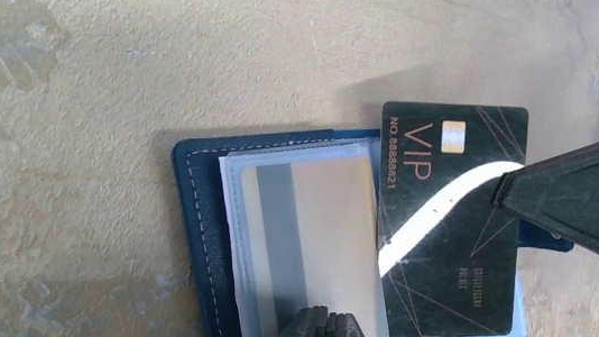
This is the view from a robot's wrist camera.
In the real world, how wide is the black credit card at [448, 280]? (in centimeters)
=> 5.3 cm
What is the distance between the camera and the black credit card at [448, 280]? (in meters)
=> 0.177 m
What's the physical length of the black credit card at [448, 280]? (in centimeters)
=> 8.4 cm
